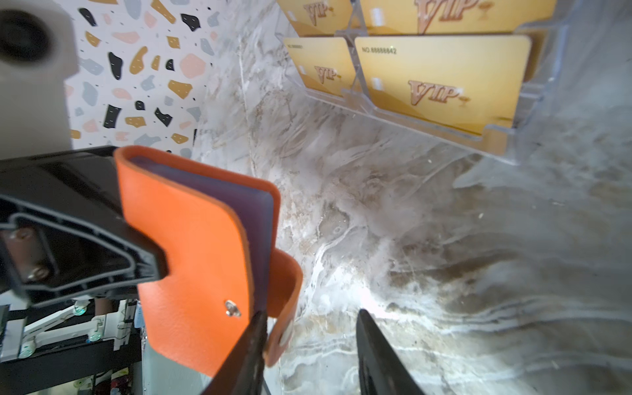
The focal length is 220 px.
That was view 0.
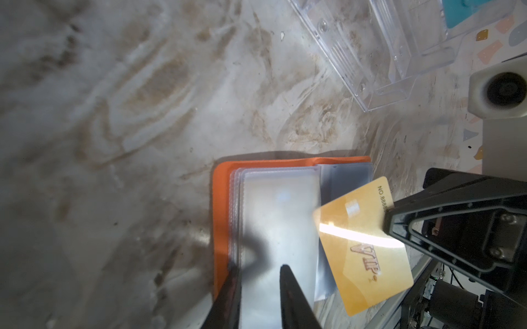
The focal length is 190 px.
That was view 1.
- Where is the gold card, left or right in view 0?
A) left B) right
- B) right
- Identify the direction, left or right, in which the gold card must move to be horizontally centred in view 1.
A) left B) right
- A) left
